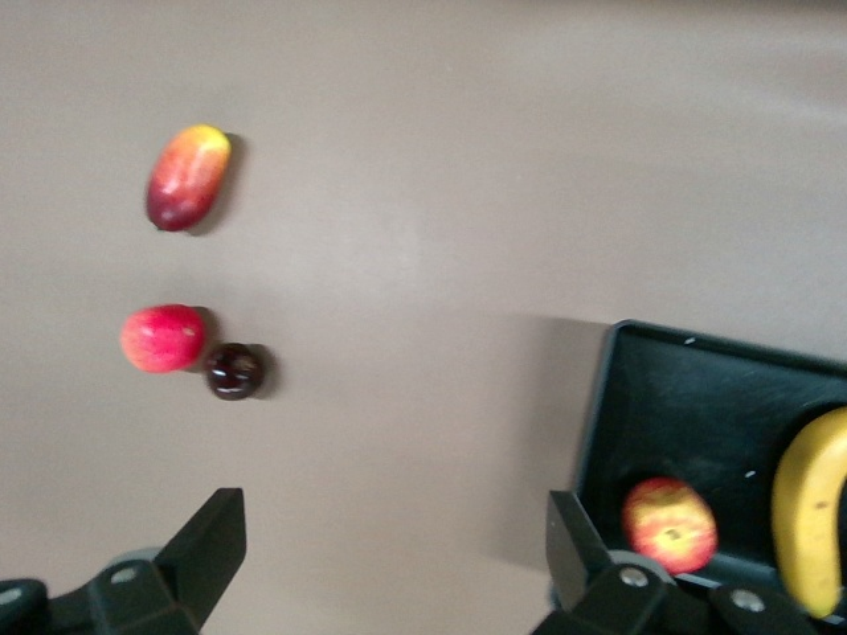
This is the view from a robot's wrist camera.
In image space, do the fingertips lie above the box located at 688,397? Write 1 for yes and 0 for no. 0
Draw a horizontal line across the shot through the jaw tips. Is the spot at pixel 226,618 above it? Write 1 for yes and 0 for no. 0
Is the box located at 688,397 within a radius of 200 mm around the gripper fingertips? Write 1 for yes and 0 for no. 0
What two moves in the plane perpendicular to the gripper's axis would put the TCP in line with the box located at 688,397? right: 249 mm, then down: 33 mm
